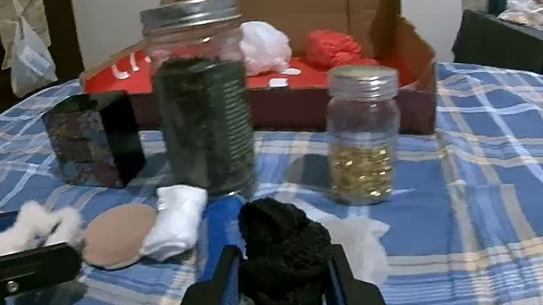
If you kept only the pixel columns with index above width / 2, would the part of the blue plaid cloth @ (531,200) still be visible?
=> yes
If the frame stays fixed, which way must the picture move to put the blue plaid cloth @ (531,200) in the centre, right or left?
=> left
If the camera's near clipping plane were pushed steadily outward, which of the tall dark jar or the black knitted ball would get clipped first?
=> the black knitted ball
